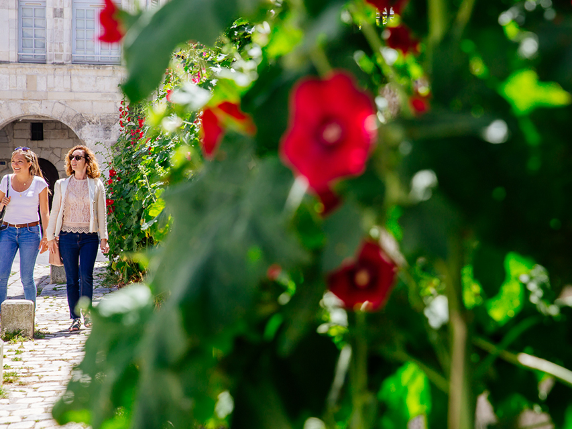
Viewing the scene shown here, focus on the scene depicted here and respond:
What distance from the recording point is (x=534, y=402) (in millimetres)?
789

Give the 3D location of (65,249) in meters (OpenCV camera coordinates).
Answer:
(-2.05, 0.33, 5.56)

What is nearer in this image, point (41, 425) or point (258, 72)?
point (258, 72)

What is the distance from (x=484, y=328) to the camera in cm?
81

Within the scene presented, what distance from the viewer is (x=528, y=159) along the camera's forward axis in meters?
0.52

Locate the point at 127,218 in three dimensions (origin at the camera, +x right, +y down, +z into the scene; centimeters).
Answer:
(-193, 5, 732)

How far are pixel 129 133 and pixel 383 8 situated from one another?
327 inches

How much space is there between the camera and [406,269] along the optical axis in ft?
2.16

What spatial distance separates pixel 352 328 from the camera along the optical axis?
0.68 m

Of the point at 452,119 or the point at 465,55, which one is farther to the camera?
the point at 465,55

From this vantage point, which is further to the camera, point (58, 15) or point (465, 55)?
point (58, 15)

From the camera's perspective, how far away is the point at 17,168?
574 centimetres

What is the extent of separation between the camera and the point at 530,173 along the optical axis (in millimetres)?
527

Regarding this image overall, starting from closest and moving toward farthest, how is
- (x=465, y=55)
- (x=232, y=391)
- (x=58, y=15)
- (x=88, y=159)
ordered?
(x=465, y=55) < (x=232, y=391) < (x=88, y=159) < (x=58, y=15)

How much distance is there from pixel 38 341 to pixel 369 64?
5098mm

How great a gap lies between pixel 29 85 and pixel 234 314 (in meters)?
18.3

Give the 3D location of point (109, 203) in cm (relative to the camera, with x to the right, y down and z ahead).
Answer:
(-229, -14, 780)

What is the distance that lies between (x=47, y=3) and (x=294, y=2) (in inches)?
723

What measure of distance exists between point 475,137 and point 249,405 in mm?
355

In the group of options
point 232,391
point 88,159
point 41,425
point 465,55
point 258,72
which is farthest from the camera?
point 88,159

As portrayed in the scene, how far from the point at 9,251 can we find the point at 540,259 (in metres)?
5.80

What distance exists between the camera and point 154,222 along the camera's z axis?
2720 millimetres

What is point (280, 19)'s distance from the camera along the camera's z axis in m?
0.91
